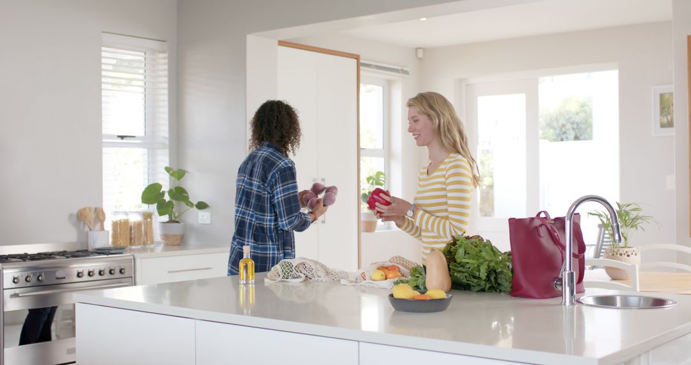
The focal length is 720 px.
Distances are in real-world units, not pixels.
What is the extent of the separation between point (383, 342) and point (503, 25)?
495cm

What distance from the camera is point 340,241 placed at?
5.96 m

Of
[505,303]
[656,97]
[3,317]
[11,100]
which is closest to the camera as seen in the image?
[505,303]

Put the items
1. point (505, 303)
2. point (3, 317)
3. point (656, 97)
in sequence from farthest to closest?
1. point (656, 97)
2. point (3, 317)
3. point (505, 303)

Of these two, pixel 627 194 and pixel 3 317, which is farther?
pixel 627 194

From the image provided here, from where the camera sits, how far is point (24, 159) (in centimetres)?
419

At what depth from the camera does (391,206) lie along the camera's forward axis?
271 centimetres

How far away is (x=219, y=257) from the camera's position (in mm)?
4508

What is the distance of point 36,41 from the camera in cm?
427

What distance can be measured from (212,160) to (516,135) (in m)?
3.41

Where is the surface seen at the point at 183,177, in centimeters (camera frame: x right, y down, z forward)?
(-112, -3, 496)

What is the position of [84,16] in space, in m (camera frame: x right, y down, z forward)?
(-1.64, -1.04, 4.52)

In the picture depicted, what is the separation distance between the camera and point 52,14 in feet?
14.3

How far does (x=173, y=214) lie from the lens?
4.83 metres

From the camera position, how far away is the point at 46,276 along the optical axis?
3.68 metres

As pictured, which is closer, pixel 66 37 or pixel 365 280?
pixel 365 280

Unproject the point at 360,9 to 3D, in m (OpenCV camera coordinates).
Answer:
(0.08, -0.97, 4.03)

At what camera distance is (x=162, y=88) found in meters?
5.01

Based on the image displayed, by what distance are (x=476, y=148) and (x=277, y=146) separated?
14.2 feet

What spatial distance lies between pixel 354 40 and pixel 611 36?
7.27 feet

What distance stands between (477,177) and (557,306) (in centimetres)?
92

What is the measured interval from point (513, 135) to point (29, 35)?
449 cm

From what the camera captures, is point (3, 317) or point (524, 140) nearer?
point (3, 317)
